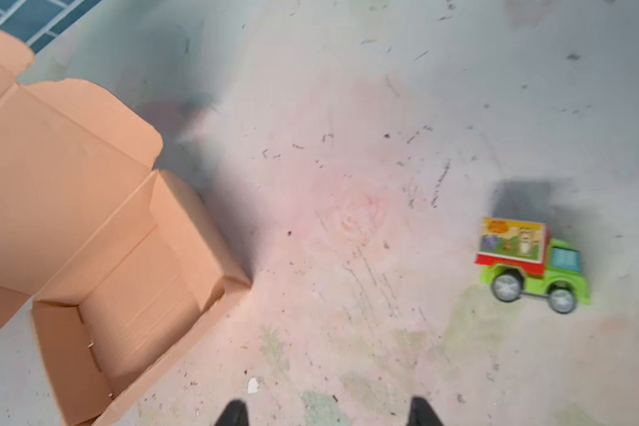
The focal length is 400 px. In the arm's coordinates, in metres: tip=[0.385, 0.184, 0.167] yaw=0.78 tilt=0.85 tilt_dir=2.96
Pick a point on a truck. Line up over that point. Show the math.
Truck: pixel (534, 264)
Where the gripper would land: (469, 336)
Gap right in the picture: about 0.038 m
Gap up in the picture: about 0.036 m
Picture right, in the arm's axes = (cos(yaw), sin(yaw)) = (cos(0.78), sin(0.78)) = (0.711, 0.703)
Picture up, in the arm's axes = (-sin(yaw), cos(yaw)) = (-0.703, 0.711)
Move = gap right * picture right + gap up * picture up = 0.038 * (0.711, 0.703) + 0.036 * (-0.703, 0.711) = (0.002, 0.052) m
Target = tip + move = (0.385, 0.184) + (0.002, 0.052) = (0.387, 0.236) m
Length of the move = sqrt(0.002^2 + 0.052^2) = 0.052 m
Lined up before the move (within 0.02 m)? 0.052 >= 0.02, so no
